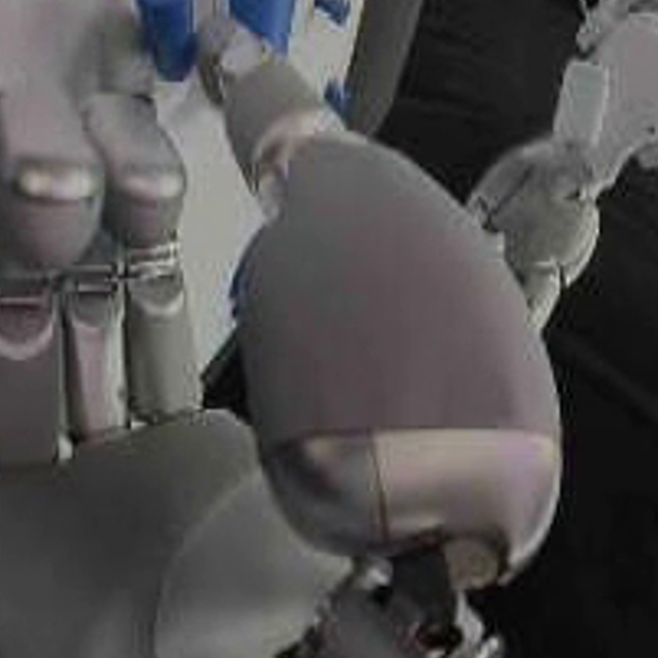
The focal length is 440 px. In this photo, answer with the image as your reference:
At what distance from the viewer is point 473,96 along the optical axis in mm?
1522

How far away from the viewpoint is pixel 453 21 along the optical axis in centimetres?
177.3

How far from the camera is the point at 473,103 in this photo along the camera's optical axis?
1.50 m

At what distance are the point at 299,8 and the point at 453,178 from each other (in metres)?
1.18

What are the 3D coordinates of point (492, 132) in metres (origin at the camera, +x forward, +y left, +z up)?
(1.457, -0.592, 0.502)

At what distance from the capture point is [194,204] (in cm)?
21.1

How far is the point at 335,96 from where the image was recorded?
0.982 ft

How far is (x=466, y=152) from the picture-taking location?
4.464 feet

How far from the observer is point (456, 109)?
4.755 ft

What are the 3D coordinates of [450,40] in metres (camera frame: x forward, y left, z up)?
(1.676, -0.555, 0.909)

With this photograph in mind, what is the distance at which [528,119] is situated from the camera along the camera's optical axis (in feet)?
5.15

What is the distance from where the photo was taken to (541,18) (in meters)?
2.12

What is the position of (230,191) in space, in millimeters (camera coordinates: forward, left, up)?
(245, 56, 63)

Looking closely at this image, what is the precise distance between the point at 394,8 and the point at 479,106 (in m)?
1.20
